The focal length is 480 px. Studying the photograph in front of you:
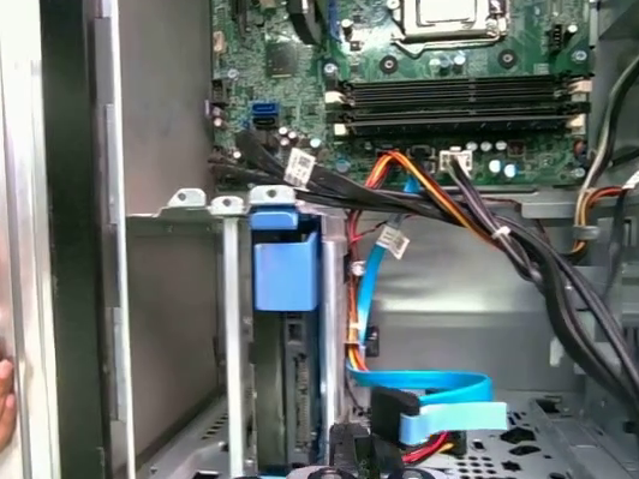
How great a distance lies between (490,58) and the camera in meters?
0.301

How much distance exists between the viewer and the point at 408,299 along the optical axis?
12.97 inches

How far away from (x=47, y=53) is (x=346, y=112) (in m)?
0.175

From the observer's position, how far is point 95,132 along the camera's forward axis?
0.177 metres

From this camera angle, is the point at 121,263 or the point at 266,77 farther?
the point at 266,77

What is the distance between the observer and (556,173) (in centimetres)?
29.8

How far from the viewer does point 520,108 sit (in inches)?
11.45

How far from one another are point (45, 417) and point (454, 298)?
1.094 ft

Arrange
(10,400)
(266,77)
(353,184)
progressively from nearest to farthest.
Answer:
(353,184) < (266,77) < (10,400)

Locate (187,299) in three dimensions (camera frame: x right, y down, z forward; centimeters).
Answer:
(-8.0, 3.7, 29.2)

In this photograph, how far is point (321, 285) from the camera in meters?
0.192

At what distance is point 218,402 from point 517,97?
276 mm

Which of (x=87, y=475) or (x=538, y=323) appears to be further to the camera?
(x=538, y=323)

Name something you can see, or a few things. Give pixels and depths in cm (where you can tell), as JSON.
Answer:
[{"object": "blue data cable", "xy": [430, 387]}, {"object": "disk", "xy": [288, 373], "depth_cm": 18.7}]

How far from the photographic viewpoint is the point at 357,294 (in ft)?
0.875

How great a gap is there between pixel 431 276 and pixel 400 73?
0.137 metres

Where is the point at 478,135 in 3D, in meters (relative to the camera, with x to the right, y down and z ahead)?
(0.100, -0.066, 0.298)

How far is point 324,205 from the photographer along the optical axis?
26.2 centimetres
